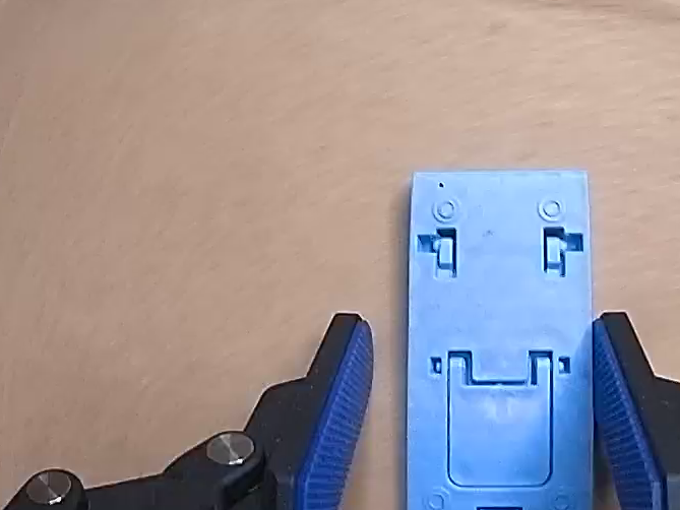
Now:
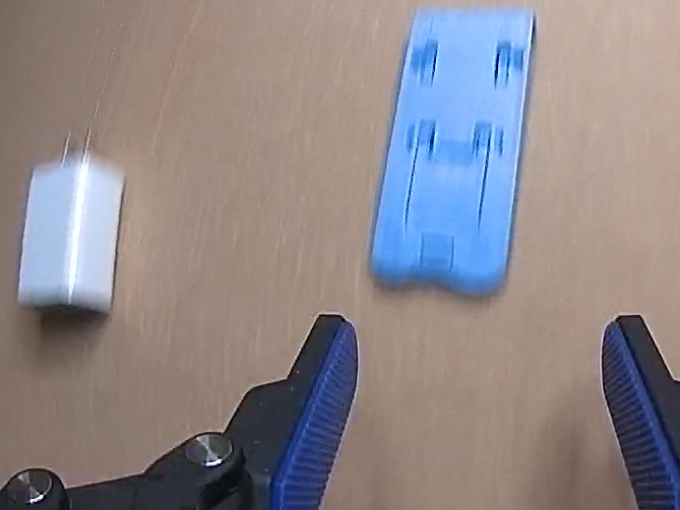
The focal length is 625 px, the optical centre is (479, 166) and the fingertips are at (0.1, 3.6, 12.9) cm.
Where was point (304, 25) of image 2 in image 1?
[134, 180]
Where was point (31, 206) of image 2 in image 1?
out of view
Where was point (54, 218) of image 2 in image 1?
out of view
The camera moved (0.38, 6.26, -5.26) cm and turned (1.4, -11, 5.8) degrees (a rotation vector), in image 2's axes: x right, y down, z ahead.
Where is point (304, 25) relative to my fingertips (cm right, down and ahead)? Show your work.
Match in image 1: (134, 180)
Lens distortion: significant, but it mostly cancels in the depth
Corrected for the turn = (134, 180) rotated by (-1.4, 11, -5.8) degrees = (280, 220)
Shift in y = 220 − 25 = 195 px
Pixels from centre = 220 − 166 = 54 px
Depth = (focal length × move down − pixels from centre × move ahead) ÷ shift = (625 × 6.26 − 54 × (-5.26)) ÷ 195 = (3912.5 − (-284.04)) ÷ 195 = 4196.54 ÷ 195 = 21.5 cm
Right of the camera ≈ -6.3 cm
Down from the camera ≈ -5.1 cm
From the fingertips = (right, down, depth) − fingertips = (-6.3, -5.1, 21.5) − (0.1, 3.6, 12.9) = (-6.4, -8.7, 8.6) cm
Between the fingers? no
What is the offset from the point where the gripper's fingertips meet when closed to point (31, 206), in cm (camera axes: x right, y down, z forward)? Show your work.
Match in image 1: out of view, so can't triangulate
Estimated depth ≈ 18.6 cm
Right of the camera ≈ -16.5 cm
Down from the camera ≈ 1.5 cm
From the fingertips = (right, down, depth) − fingertips = (-16.5, 1.5, 18.6) − (0.1, 3.6, 12.9) = (-16.6, -2.1, 5.7) cm
Between the fingers? no
